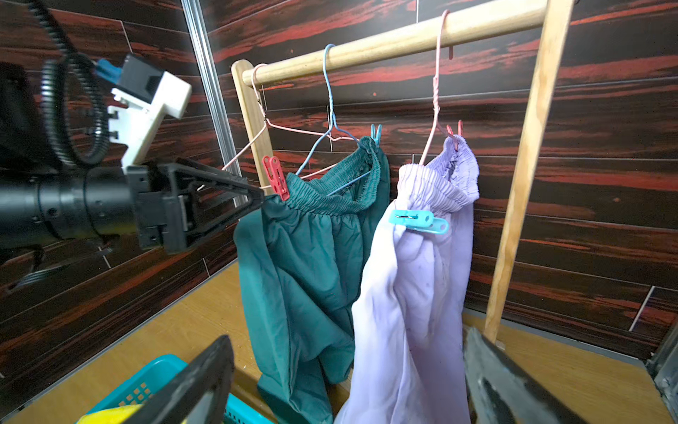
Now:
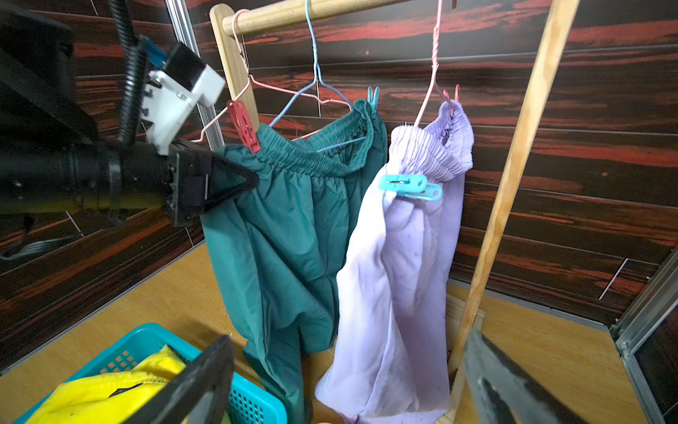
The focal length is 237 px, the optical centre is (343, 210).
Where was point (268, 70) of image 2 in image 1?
[284, 111]
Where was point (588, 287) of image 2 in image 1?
[615, 317]
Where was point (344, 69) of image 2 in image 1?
[353, 109]
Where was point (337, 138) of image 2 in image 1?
[346, 174]
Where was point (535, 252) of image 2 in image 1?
[553, 279]
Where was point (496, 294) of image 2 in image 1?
[517, 325]
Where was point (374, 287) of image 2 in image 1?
[388, 318]
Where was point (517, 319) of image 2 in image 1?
[541, 353]
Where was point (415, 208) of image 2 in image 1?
[425, 239]
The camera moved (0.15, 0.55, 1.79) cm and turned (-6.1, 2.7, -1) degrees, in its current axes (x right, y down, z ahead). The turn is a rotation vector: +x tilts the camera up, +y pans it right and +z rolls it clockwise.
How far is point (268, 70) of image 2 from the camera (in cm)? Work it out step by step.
Match in image 1: (284, 111)
Lens distortion: small, but non-square pixels can throw off triangulation
Depth ≈ 64.1 cm
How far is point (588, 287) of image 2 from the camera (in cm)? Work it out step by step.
Match in image 1: (615, 317)
Lens distortion: small
Without the rotation = (615, 317) rotated by (6.1, -2.7, 1) degrees = (579, 288)
Parallax in x = 579 − 588 = -9 px, too small to triangulate
Depth ≈ 50.4 cm
